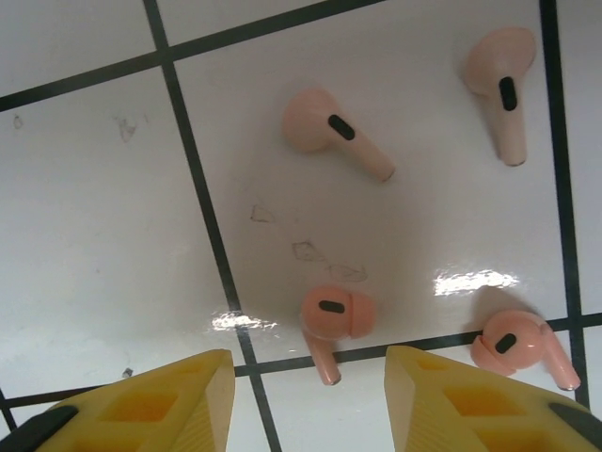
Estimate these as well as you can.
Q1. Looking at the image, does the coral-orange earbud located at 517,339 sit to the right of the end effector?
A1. yes

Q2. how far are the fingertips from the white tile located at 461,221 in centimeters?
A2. 5.8 centimeters

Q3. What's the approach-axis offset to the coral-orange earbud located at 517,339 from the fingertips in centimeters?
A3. 0.6 centimeters

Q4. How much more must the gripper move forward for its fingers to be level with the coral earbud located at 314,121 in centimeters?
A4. 2.7 centimeters

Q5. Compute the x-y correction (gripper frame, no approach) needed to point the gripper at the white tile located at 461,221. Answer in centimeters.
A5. right by 4.3 centimeters; up by 2.7 centimeters

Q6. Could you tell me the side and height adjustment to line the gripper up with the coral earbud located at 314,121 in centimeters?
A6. right by 0.1 centimeters; up by 5.5 centimeters

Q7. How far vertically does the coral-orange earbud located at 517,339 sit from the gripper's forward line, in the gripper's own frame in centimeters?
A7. up by 0.3 centimeters

